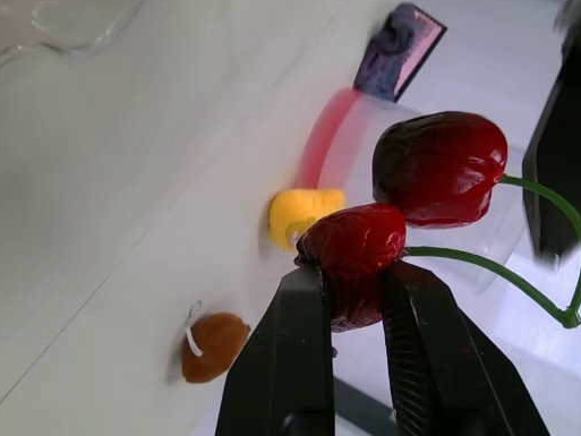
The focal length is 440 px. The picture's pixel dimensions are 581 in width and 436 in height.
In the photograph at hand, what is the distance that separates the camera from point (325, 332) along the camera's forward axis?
0.070 metres

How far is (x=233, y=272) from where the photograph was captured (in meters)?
0.487

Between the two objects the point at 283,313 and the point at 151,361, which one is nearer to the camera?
the point at 283,313

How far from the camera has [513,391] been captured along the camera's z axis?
60mm

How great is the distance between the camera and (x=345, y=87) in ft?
1.879

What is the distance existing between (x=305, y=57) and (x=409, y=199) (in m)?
0.362

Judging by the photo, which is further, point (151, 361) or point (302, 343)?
point (151, 361)

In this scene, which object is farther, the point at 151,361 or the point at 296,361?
the point at 151,361

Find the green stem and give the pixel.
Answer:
(570, 318)

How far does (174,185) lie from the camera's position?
1.055 ft

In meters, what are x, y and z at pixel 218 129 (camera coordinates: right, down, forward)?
(-0.055, -0.067, 0.344)

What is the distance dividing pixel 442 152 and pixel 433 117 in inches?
0.44

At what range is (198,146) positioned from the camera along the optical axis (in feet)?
1.081

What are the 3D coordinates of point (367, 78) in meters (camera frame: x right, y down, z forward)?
(0.102, -0.184, 0.593)

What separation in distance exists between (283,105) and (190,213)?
14.7cm

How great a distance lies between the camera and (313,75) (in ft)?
1.535

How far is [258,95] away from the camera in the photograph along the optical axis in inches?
14.90
